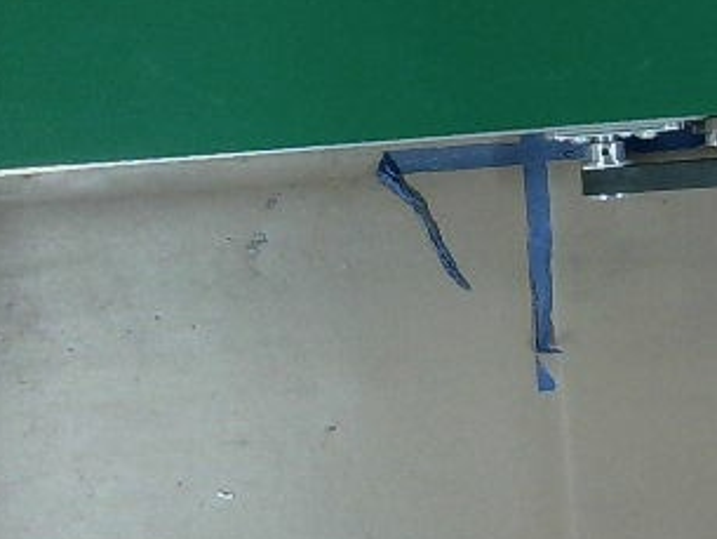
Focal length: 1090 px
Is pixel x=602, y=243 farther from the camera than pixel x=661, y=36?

Yes.

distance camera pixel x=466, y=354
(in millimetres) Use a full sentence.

Relative to the camera, pixel x=466, y=354 sits at a depth of 460 millimeters.

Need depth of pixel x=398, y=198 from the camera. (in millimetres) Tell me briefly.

The scene depth at pixel x=398, y=198 is 456 millimeters.

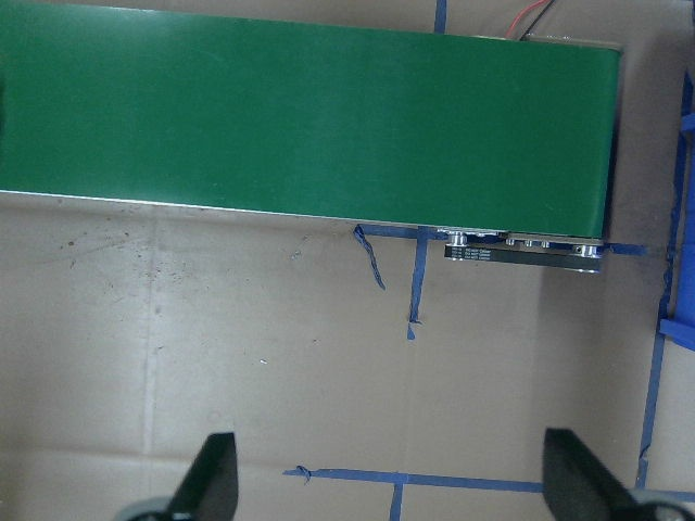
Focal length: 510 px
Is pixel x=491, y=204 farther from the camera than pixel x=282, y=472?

No.

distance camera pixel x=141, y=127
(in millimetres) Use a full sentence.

Relative to the camera, pixel x=141, y=127 sits at a depth of 396 millimeters.

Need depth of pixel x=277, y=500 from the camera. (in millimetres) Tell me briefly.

The scene depth at pixel x=277, y=500 is 492 millimeters.

